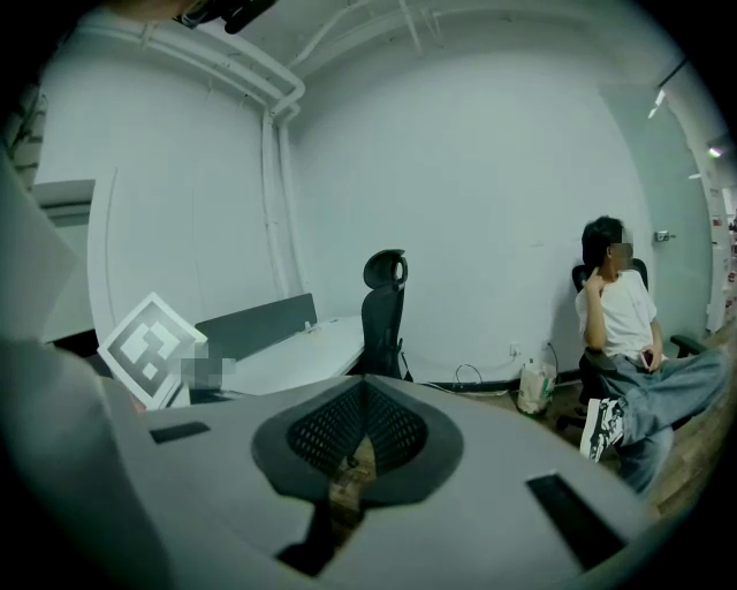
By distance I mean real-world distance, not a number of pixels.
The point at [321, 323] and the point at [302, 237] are 30 inches apart.
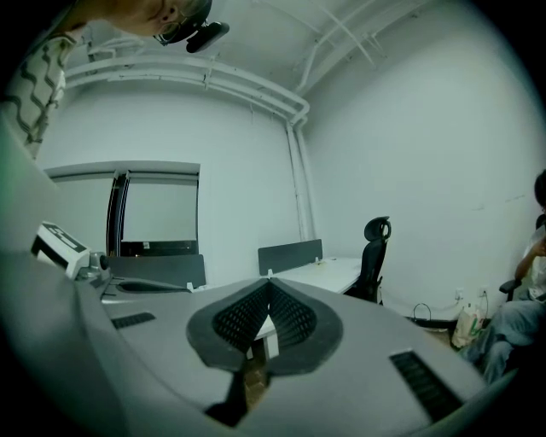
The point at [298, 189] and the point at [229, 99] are 61 inches apart.
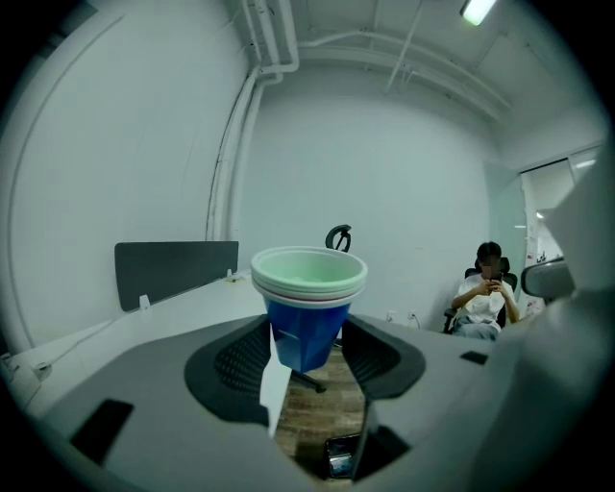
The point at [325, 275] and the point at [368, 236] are 49 inches apart.
